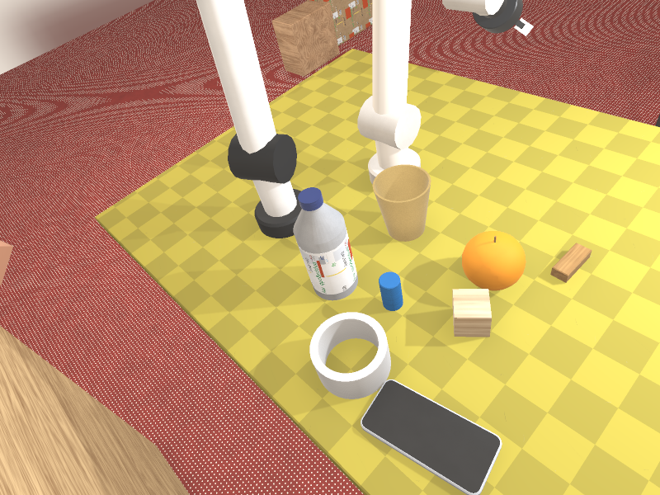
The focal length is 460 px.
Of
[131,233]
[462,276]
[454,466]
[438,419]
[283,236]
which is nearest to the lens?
[454,466]

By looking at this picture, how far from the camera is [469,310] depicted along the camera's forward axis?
0.573 meters

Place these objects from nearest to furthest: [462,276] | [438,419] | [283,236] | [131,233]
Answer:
[438,419] < [462,276] < [283,236] < [131,233]

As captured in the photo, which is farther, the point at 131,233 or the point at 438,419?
the point at 131,233

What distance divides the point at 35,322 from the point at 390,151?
5.658 feet

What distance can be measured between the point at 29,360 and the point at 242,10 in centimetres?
77.9

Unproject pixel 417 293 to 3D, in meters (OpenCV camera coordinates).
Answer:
(0.125, 0.065, 0.660)

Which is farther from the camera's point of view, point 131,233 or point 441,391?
point 131,233

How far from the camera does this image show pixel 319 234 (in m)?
0.587

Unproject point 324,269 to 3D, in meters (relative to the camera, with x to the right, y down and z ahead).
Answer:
(-0.007, 0.030, 0.627)

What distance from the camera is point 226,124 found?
2.600 metres

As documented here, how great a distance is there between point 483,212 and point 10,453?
720mm

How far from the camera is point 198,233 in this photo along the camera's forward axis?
84.0 cm

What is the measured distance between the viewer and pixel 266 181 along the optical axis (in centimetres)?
71.6

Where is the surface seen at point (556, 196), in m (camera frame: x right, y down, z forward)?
(0.359, -0.080, 0.732)

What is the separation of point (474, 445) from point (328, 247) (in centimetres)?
28.5

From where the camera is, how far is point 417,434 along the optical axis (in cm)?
52.1

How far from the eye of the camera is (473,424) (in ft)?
1.695

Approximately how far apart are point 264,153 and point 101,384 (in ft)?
4.223

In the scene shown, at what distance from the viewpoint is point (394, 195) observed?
0.738 m

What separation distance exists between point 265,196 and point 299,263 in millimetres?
121

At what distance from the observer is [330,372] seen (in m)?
0.549
